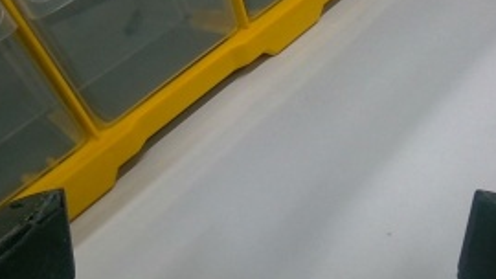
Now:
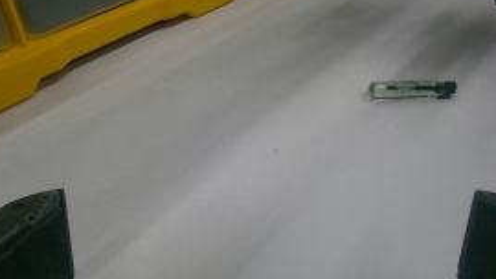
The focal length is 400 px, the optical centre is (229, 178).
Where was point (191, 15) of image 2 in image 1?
[271, 53]
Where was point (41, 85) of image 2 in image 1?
[120, 172]
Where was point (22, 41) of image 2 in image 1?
[95, 133]
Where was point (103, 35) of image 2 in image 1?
[177, 104]
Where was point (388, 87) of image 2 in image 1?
out of view
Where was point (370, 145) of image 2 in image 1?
out of view
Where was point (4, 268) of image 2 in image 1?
on the gripper
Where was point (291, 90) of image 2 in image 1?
[401, 135]
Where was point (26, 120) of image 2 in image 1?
[109, 215]
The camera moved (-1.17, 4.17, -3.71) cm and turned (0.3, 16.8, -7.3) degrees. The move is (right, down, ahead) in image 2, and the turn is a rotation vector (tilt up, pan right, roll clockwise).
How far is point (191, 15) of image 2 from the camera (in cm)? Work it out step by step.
In image 1: (271, 53)
Lens distortion: small
With the camera's turn undone = (271, 53) rotated by (-0.3, -16.8, 7.3) degrees = (169, 53)
Shift in y = 53 - 15 = 38 px
Pixels from centre = 53 - 178 = -125 px
Depth = (focal length * move down - pixels from centre * move ahead) / shift = (400 * 4.17 - (-125) * (-3.71)) / 38 = (1668 - 463.75) / 38 = 1204.25 / 38 = 31.7 cm
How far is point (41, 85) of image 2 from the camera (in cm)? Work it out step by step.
In image 1: (120, 172)
Lens distortion: small
With the camera's turn undone = (120, 172) rotated by (-0.3, -16.8, 7.3) degrees = (-19, 150)
Shift in y = 150 - 85 = 65 px
Pixels from centre = 150 - 178 = -28 px
Depth = (focal length * move down - pixels from centre * move ahead) / shift = (400 * 4.17 - (-28) * (-3.71)) / 65 = (1668 - 103.88) / 65 = 1564.12 / 65 = 24.1 cm
